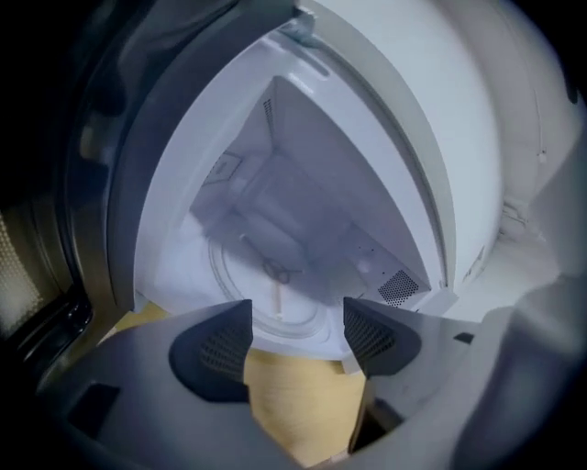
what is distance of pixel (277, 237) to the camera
14 in
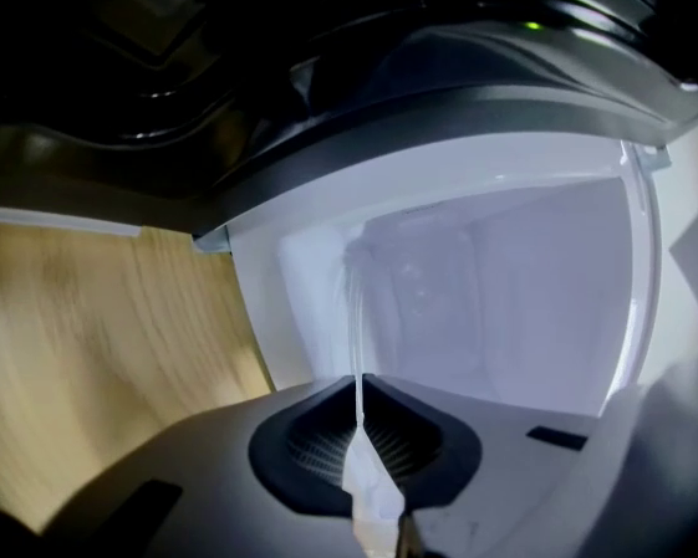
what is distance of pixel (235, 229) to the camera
3 in
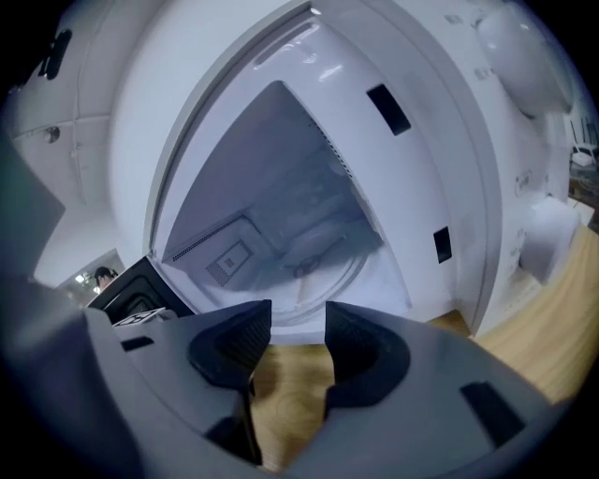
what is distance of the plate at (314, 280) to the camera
9 in
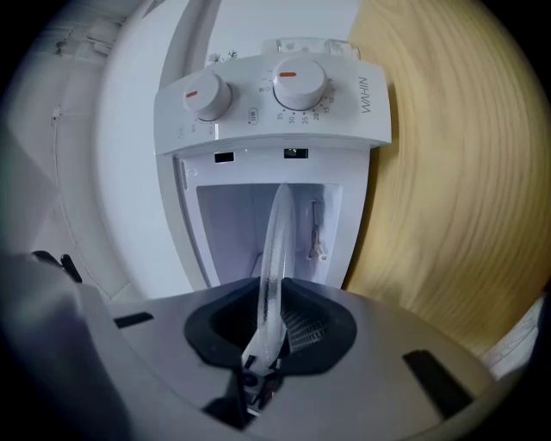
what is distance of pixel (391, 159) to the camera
4 in
